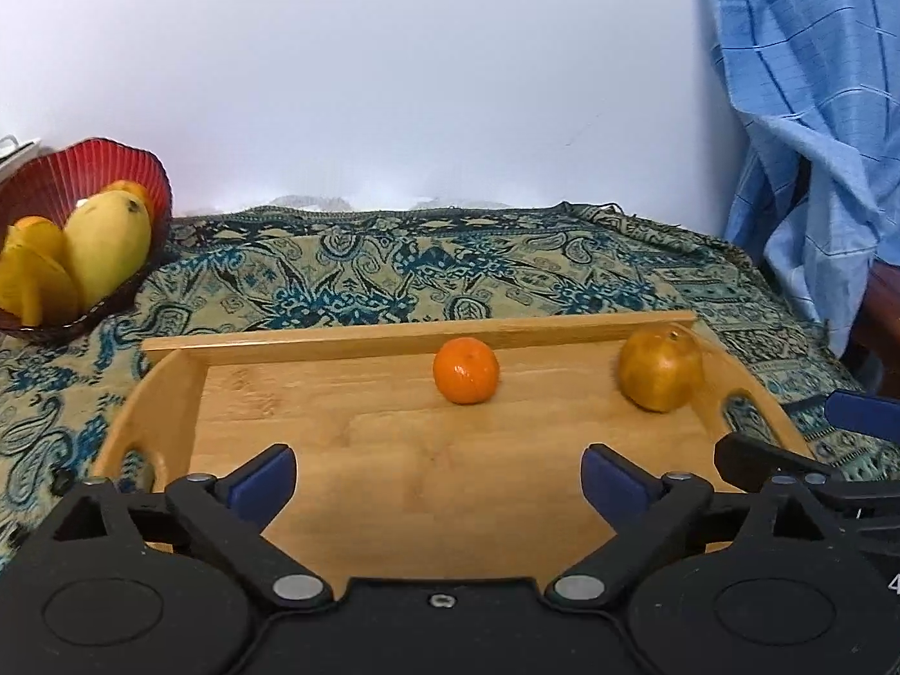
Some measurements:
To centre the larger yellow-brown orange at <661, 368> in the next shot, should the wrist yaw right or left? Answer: right
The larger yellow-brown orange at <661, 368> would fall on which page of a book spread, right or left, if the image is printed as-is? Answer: right
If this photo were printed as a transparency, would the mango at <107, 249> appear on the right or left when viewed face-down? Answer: right
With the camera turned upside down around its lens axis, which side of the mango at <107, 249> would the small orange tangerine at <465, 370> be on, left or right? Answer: left
